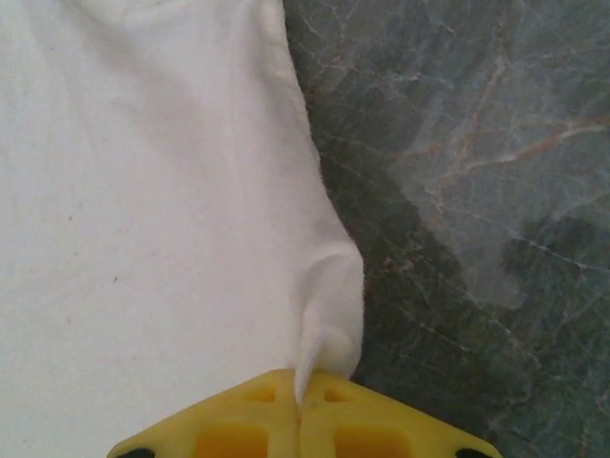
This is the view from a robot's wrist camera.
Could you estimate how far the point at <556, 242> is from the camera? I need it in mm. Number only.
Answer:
142
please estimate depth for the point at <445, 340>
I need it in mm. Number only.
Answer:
154
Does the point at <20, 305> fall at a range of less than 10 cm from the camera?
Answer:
No.
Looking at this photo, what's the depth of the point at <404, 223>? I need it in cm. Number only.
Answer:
16.1
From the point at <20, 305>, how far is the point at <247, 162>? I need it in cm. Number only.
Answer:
14.5
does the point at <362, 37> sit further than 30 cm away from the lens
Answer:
No.
